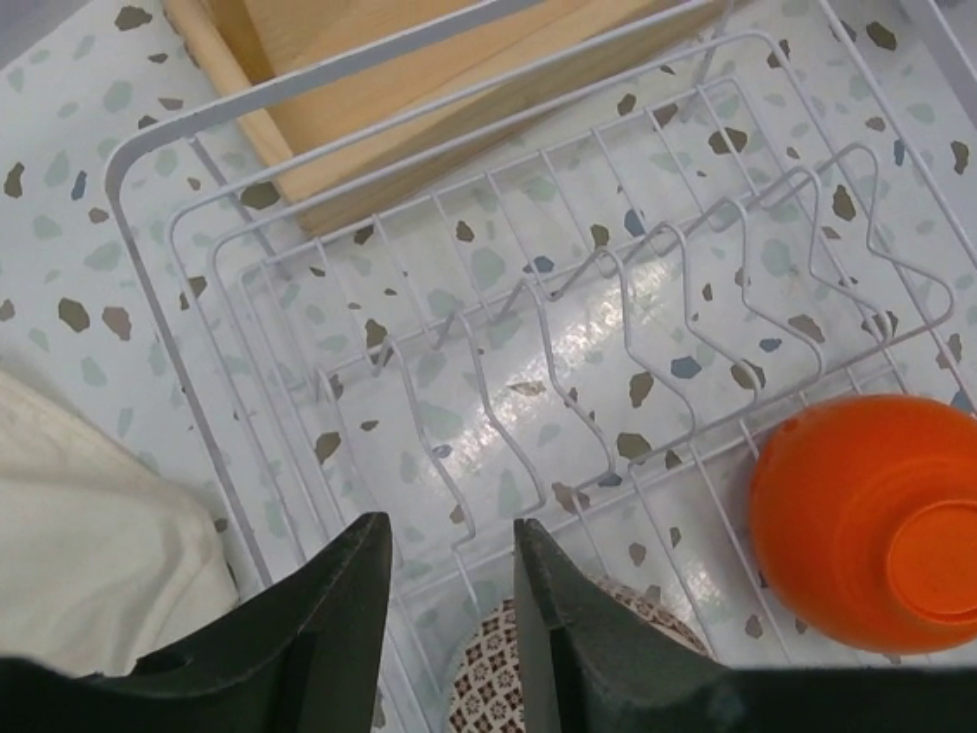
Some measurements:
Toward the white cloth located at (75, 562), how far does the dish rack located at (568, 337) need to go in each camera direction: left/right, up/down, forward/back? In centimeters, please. left 22.1cm, down 10.4cm, back 5.5cm
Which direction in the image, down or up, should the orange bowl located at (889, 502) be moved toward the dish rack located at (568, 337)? up
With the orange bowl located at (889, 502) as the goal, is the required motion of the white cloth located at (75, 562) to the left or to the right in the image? right
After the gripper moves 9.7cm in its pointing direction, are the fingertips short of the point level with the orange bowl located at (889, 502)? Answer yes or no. no
